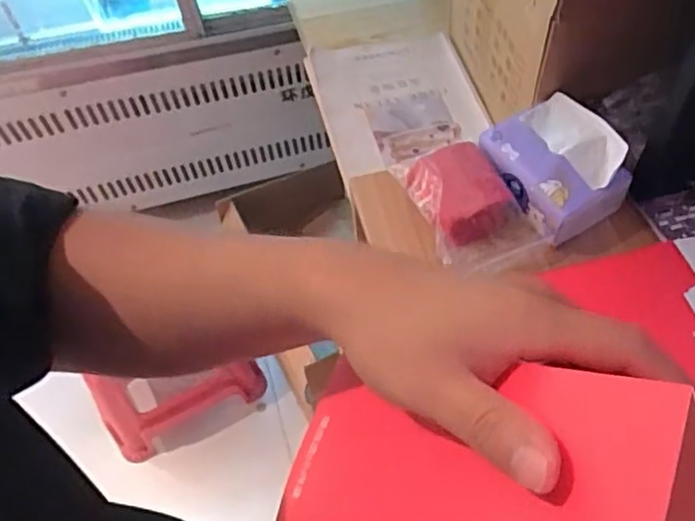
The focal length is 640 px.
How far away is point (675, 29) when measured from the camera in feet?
1.97

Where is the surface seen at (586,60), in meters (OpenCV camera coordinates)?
(0.254, -0.213, 0.652)

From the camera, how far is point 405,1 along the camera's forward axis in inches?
38.91

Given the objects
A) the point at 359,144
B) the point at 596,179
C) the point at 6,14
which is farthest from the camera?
the point at 6,14

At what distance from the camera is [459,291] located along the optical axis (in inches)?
8.91

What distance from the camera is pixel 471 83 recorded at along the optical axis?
0.86 meters

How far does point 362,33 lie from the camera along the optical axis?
36.59 inches

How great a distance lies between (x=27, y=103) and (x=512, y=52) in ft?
3.26

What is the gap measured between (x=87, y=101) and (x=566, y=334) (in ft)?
4.25

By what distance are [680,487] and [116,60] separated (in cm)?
132.8

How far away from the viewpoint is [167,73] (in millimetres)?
1327

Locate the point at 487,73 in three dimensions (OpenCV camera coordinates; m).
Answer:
(0.175, -0.233, 0.783)

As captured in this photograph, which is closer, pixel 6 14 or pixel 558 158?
pixel 558 158

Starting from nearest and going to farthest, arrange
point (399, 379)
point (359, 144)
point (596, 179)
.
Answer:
1. point (399, 379)
2. point (596, 179)
3. point (359, 144)

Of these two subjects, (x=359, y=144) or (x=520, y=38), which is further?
(x=359, y=144)

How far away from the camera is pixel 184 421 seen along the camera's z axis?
4.434 feet

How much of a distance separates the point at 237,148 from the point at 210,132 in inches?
2.87

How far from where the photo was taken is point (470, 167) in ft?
2.09

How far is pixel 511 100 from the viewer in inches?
30.62

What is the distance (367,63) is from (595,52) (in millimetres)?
337

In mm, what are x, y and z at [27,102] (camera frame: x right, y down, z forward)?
(-583, -294, 1322)

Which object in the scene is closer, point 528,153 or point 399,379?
point 399,379

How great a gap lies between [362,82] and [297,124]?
2.058 ft
